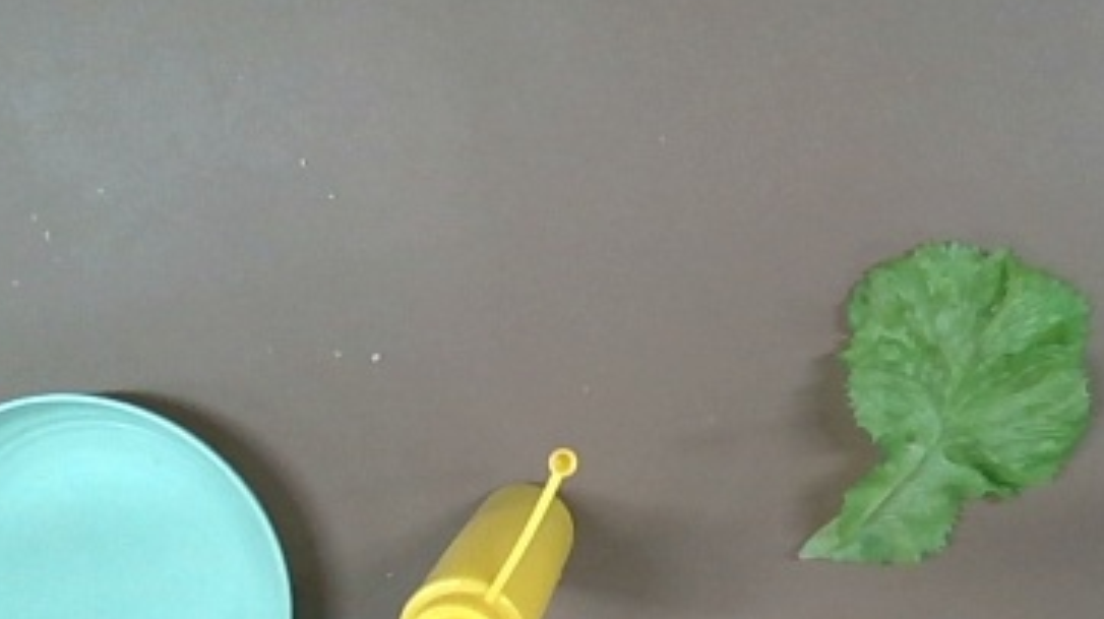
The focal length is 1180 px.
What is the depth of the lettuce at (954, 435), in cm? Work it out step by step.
Real size ≈ 14.2 cm
Edge pixels: (932, 554), (989, 251)
Size in the image = √((989 − 932)² + (554 − 251)²) = 308 px
Depth = focal length × real size ÷ size in the image = 1180 × 14.2 ÷ 308 = 54.4 cm
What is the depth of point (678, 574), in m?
0.57
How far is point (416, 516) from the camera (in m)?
0.57
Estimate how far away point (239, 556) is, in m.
0.57
